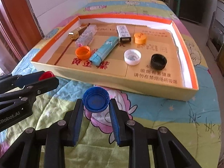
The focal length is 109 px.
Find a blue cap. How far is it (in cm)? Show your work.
Pixel: (96, 99)
Endpoints: (94, 86), (98, 112)
Apparent size = sqrt((98 - 94)^2 + (112 - 86)^2) = 26 px
Real size: about 3.1 cm
Depth = focal length * real size / apparent size = 109 * 3.1 / 26 = 13.0 cm
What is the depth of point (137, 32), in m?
0.253
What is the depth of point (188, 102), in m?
0.120
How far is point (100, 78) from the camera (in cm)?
15.2
